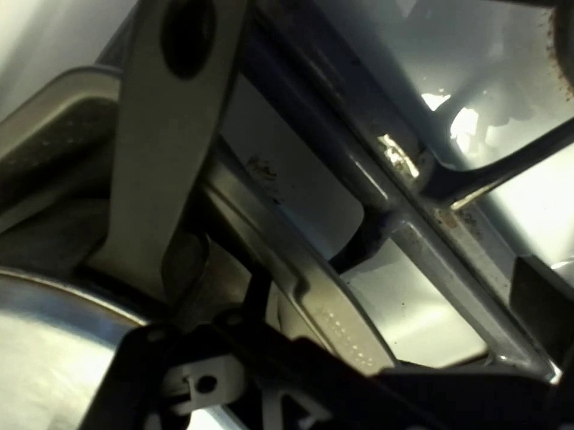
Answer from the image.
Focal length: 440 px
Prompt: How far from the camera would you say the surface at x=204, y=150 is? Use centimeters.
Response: 9.7 cm

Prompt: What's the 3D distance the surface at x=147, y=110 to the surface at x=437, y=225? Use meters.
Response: 0.140 m

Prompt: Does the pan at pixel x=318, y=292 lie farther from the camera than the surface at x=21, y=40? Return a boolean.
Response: False

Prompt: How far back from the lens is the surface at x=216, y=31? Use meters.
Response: 0.082 m

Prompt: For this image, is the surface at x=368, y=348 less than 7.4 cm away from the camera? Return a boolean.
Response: False

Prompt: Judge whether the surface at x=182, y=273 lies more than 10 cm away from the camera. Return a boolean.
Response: True

